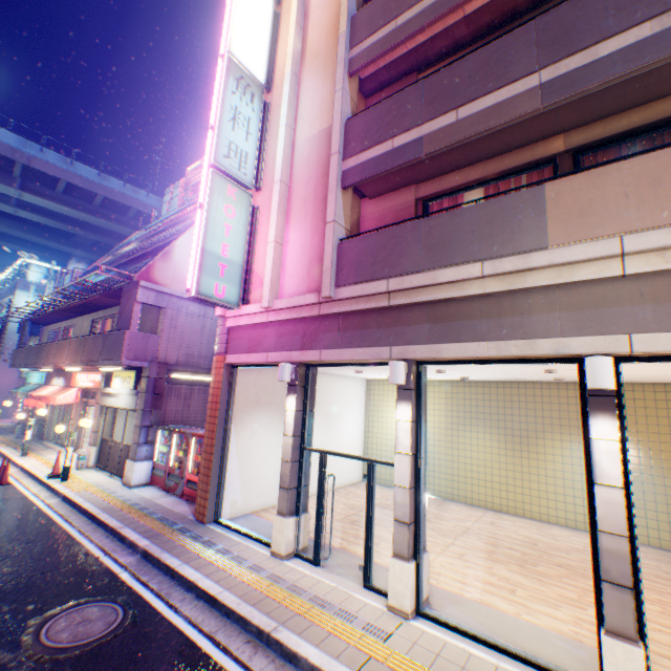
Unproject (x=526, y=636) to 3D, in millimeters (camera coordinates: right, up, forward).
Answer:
(2954, -4654, 5180)

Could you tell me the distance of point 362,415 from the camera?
1513 centimetres

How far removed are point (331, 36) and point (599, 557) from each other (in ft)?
41.7

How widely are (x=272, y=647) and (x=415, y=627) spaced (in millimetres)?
2206

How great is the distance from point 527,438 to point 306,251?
9.49 meters

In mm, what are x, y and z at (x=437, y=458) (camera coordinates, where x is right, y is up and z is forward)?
(3918, -4722, 12859)

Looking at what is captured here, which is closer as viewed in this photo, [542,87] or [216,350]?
[542,87]

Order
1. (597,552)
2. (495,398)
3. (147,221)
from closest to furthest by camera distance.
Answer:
(597,552) → (495,398) → (147,221)

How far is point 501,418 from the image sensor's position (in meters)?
11.8

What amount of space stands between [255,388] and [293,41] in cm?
1039

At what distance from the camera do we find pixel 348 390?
14414 mm

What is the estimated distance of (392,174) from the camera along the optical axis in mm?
7848

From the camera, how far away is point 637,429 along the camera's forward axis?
9656 millimetres

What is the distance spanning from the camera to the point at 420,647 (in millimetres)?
4824

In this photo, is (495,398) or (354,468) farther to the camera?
(354,468)

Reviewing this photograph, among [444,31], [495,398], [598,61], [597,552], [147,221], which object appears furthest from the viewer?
[147,221]

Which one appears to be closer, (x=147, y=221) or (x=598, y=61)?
(x=598, y=61)

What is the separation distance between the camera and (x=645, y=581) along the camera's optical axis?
7.15 metres

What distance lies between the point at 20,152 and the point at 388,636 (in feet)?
158

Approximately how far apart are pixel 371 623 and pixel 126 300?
42.0 feet

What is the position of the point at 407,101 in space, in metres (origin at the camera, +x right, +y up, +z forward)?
(1.52, 4.96, 7.10)

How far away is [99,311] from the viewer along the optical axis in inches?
703

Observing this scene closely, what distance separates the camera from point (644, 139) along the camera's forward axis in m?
5.93
